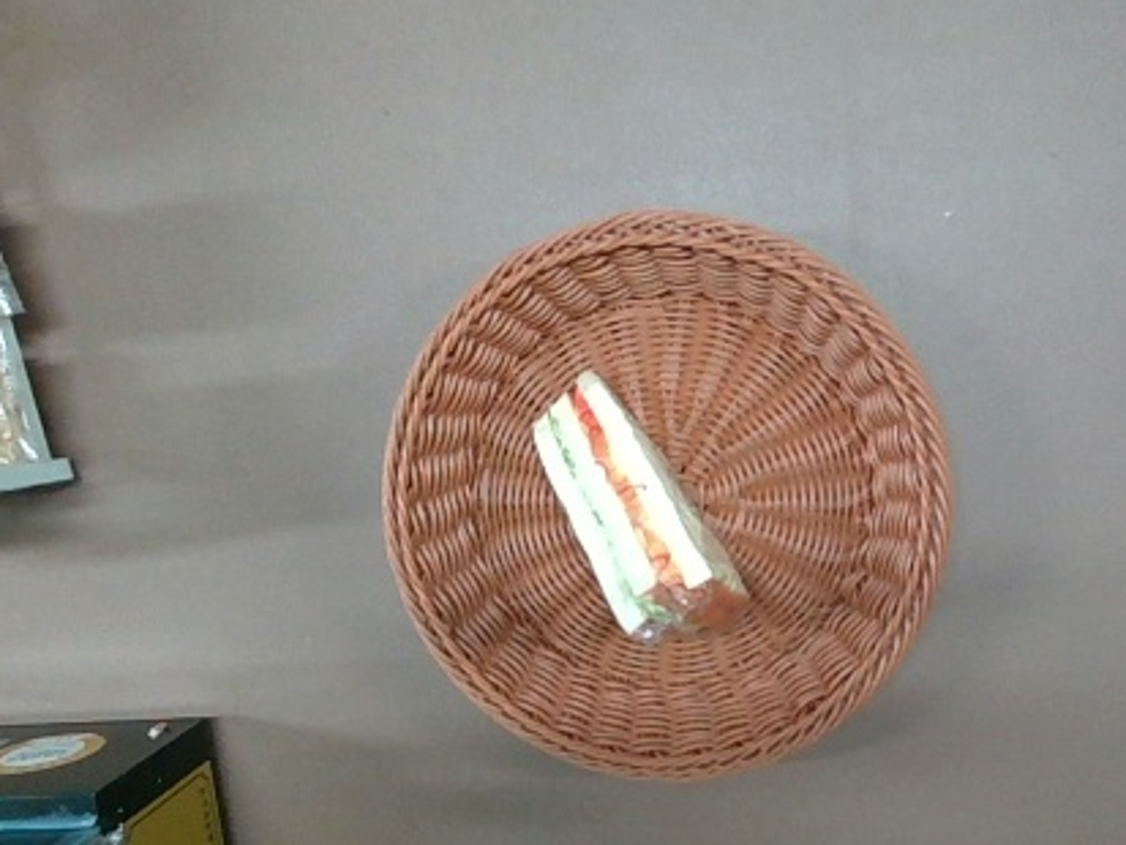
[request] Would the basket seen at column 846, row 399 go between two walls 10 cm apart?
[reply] No.
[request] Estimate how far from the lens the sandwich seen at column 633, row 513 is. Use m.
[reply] 0.506 m or so.
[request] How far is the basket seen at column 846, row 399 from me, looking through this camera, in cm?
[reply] Roughly 56.8 cm.
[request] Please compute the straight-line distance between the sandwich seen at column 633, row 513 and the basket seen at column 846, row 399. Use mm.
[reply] Close to 141 mm.
